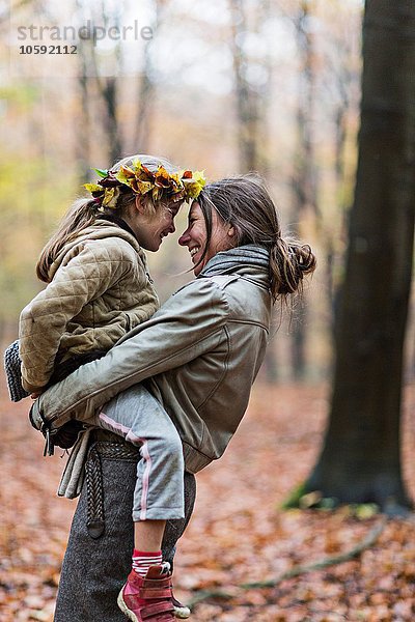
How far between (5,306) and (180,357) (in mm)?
28280

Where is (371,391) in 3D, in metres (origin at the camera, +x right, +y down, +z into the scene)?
(1.53, 0.75, 6.77)

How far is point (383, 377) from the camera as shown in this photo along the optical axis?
6.72 metres

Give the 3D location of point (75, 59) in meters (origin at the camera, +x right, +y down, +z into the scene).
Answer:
(-3.11, -5.91, 17.03)

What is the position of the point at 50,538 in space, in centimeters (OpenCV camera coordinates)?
(-134, 194, 619)

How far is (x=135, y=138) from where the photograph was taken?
18.3 metres

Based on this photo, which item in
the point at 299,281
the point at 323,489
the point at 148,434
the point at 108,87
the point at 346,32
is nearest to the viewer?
the point at 148,434

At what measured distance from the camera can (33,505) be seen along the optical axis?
7.53 metres

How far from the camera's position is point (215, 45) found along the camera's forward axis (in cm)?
2009

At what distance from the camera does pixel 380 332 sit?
21.9 ft

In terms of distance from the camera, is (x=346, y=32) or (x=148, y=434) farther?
(x=346, y=32)

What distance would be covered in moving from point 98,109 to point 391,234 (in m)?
12.9

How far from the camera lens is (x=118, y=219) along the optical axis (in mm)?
2627

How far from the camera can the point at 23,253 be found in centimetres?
2697

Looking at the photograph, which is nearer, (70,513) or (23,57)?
(70,513)

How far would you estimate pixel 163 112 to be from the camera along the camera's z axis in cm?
2334

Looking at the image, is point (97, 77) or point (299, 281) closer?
point (299, 281)

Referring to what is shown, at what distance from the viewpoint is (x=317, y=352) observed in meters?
35.5

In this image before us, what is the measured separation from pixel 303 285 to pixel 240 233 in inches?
13.3

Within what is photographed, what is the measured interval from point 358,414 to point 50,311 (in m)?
5.06

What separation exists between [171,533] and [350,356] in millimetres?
4566

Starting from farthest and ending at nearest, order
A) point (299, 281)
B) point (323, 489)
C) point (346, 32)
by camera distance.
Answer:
point (346, 32) > point (323, 489) > point (299, 281)

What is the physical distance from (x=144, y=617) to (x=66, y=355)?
876 mm
